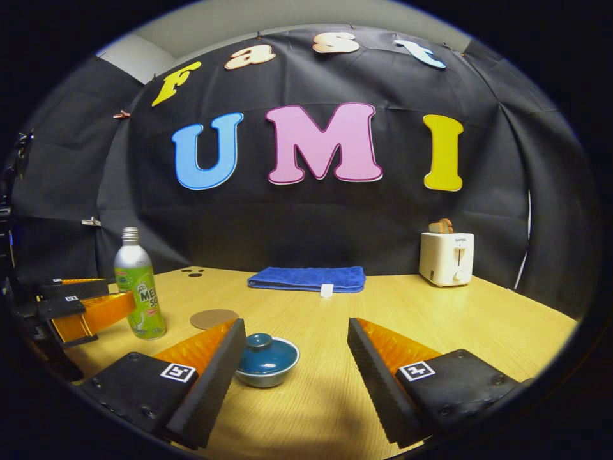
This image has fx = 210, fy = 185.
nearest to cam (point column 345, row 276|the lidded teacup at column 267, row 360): lidded teacup at column 267, row 360
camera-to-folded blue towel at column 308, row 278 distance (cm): 60
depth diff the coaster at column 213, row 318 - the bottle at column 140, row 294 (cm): 13
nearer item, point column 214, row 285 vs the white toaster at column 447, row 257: white toaster at column 447, row 257
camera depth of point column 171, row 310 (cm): 34
